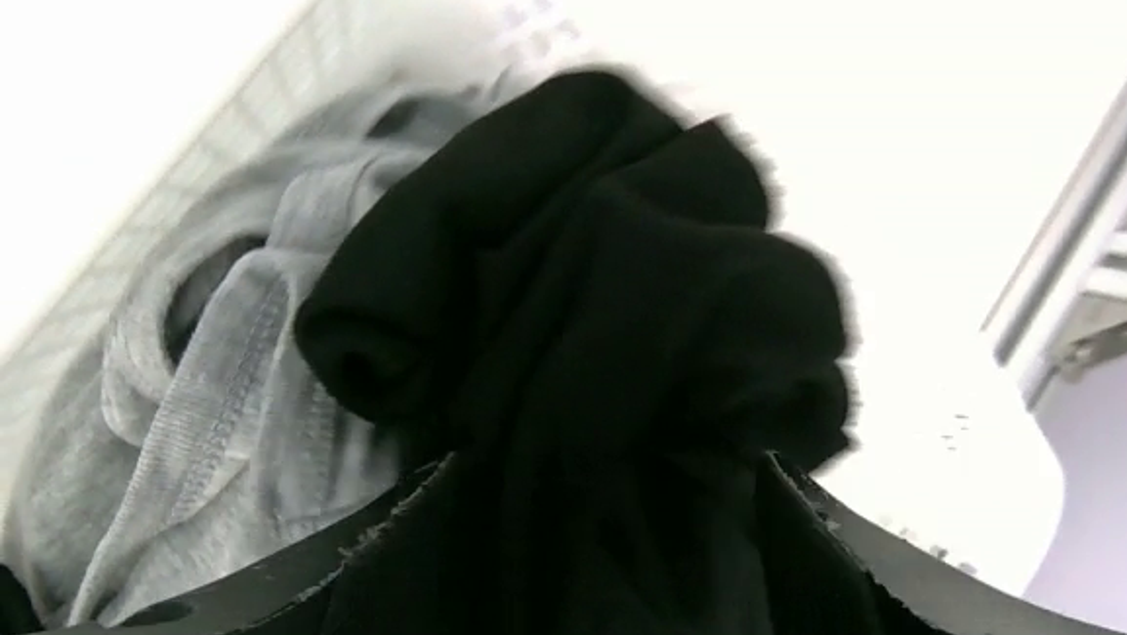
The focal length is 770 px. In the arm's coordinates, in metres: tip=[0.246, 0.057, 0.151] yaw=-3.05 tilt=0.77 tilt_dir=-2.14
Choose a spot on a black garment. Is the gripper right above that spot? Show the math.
Black garment: at (575, 292)
Spot straight below the gripper: (605, 462)
Offset right in the picture ~ -0.002 m
Offset up in the picture ~ 0.032 m
Picture right, in the arm's axes = (cos(yaw), sin(yaw)) = (cos(-3.05), sin(-3.05)) = (-0.996, -0.091)
Picture up, in the arm's axes = (-sin(yaw), cos(yaw)) = (0.091, -0.996)
Move = offset right * picture right + offset up * picture up = -0.002 * (-0.996, -0.091) + 0.032 * (0.091, -0.996) = (0.005, -0.032) m
Target = tip + move = (0.246, 0.057) + (0.005, -0.032) = (0.251, 0.025) m
Length of the move = sqrt(0.005**2 + (-0.032)**2) = 0.032 m
Lined up (within 0.02 m)? 0.032 >= 0.02, so no
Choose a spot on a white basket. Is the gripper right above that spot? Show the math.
White basket: at (411, 8)
Spot straight below the gripper: (605, 462)
Offset right in the picture ~ 0.007 m (as if seen from straight overhead; perspective puts the point's pixel left of the landing spot)
Offset up in the picture ~ 0.098 m
Picture right, in the arm's axes = (cos(yaw), sin(yaw)) = (cos(-3.05), sin(-3.05)) = (-0.996, -0.091)
Picture up, in the arm's axes = (-sin(yaw), cos(yaw)) = (0.091, -0.996)
Move = offset right * picture right + offset up * picture up = 0.007 * (-0.996, -0.091) + 0.098 * (0.091, -0.996) = (0.002, -0.098) m
Target = tip + move = (0.246, 0.057) + (0.002, -0.098) = (0.248, -0.041) m
Length of the move = sqrt(0.002**2 + (-0.098)**2) = 0.098 m
Lined up (within 0.02 m)? 0.098 >= 0.02, so no
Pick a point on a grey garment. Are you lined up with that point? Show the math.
Grey garment: at (192, 450)
Spot straight below the gripper: (605, 462)
Offset right in the picture ~ -0.070 m
Offset up in the picture ~ 0.007 m
Picture right, in the arm's axes = (cos(yaw), sin(yaw)) = (cos(-3.05), sin(-3.05)) = (-0.996, -0.091)
Picture up, in the arm's axes = (-sin(yaw), cos(yaw)) = (0.091, -0.996)
Move = offset right * picture right + offset up * picture up = -0.070 * (-0.996, -0.091) + 0.007 * (0.091, -0.996) = (0.070, -0.001) m
Target = tip + move = (0.246, 0.057) + (0.070, -0.001) = (0.316, 0.056) m
Length of the move = sqrt(0.070**2 + (-0.001)**2) = 0.070 m
Lined up (within 0.02 m)? 0.070 >= 0.02, so no
